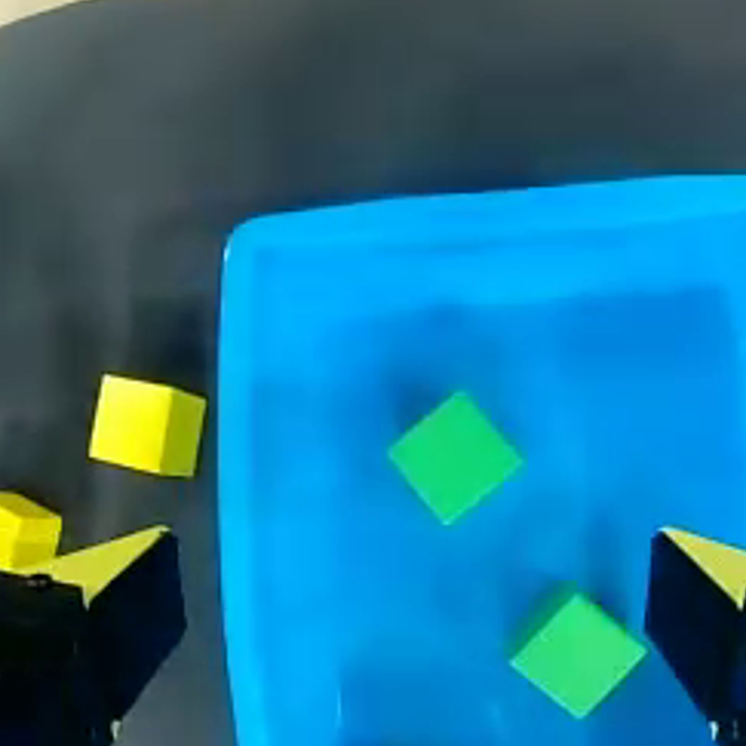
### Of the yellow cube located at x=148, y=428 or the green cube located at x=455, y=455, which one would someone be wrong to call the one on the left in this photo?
the green cube

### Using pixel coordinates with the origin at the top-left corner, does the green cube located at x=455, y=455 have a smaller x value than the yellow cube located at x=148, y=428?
no

